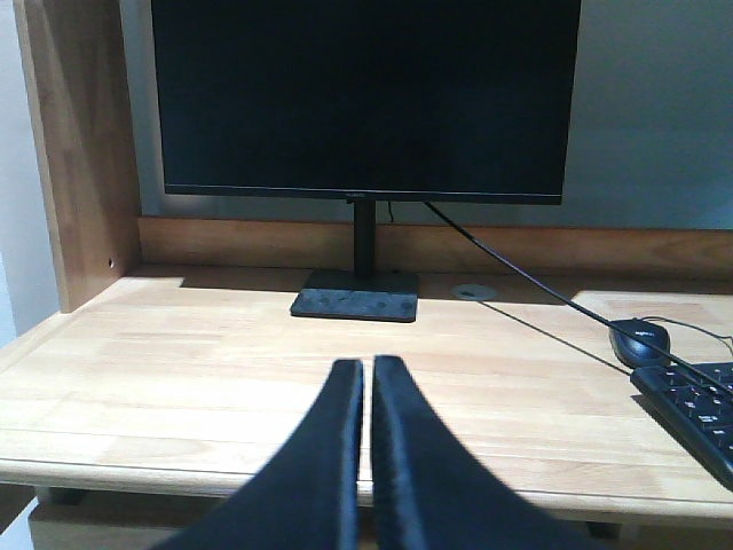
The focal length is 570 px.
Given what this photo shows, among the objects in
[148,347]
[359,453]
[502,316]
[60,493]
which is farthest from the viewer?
[502,316]

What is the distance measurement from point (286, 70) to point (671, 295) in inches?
25.24

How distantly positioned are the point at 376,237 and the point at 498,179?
25.1 cm

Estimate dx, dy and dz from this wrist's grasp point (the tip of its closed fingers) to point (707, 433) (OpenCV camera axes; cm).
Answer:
(28.9, 12.0, 36.3)

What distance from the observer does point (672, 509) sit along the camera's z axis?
43.9 cm

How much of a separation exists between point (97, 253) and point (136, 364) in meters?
0.262

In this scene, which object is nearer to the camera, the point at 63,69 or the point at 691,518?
the point at 691,518

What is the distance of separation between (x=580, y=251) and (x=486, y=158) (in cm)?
28.6

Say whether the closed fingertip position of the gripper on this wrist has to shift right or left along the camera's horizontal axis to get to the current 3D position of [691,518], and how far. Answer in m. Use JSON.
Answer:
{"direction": "right", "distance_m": 0.250}

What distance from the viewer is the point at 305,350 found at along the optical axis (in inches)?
26.54

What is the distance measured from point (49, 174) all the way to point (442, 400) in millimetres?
545

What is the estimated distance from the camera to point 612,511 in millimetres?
444

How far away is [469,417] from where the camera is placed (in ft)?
1.793

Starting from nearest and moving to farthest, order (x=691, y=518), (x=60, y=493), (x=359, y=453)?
(x=359, y=453) < (x=691, y=518) < (x=60, y=493)

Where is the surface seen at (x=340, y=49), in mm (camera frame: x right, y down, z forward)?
(-31, -258, 714)

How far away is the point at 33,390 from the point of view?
0.586 m

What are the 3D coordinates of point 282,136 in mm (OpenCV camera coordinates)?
(-109, -157, 750)

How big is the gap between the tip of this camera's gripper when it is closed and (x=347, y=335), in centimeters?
59.4

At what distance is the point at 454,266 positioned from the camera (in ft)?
3.060

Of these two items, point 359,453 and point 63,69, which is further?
point 63,69

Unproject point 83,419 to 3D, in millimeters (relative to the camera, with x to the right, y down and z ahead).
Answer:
(-264, 154, 537)

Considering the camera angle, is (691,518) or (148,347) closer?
(691,518)

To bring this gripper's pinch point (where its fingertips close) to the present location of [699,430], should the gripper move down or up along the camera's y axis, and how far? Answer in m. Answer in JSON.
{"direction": "down", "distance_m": 0.119}

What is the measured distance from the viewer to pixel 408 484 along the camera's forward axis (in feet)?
0.238

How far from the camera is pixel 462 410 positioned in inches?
22.00

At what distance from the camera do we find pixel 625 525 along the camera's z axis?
18.42 inches

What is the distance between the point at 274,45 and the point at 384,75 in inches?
5.64
